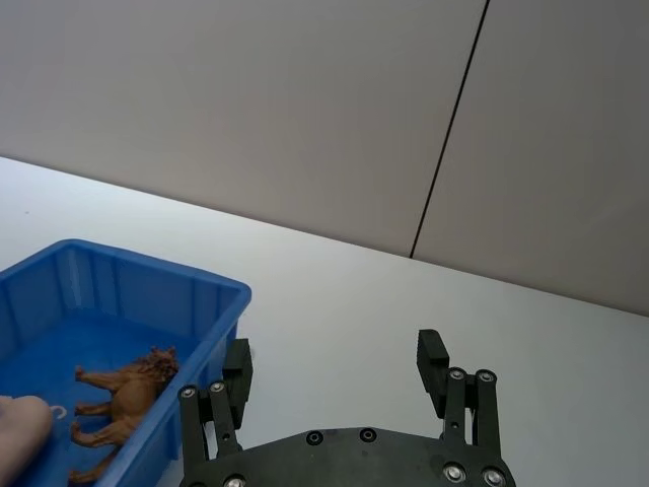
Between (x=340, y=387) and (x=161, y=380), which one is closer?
(x=161, y=380)

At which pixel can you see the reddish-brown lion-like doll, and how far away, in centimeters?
[127, 399], 26.6 centimeters

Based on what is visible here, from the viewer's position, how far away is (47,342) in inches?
12.95

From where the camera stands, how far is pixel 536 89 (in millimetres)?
458

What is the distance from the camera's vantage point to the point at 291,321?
412 mm

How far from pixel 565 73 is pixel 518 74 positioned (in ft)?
0.159

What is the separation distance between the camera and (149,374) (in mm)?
284

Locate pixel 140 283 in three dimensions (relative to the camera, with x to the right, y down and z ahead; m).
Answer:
(-0.158, 0.034, 0.346)

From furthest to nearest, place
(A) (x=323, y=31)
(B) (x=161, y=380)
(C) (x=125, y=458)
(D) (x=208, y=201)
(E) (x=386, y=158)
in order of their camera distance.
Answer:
(D) (x=208, y=201) → (E) (x=386, y=158) → (A) (x=323, y=31) → (B) (x=161, y=380) → (C) (x=125, y=458)

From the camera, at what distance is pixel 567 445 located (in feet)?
1.069

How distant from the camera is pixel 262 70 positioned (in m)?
0.519

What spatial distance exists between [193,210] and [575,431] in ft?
1.737

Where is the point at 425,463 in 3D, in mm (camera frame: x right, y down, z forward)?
(25, 52, 95)

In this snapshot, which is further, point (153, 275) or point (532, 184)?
point (532, 184)

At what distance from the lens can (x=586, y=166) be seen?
47.9 centimetres

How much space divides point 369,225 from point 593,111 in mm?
301

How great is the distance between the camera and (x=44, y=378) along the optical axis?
0.299 m

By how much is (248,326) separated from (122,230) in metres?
0.241
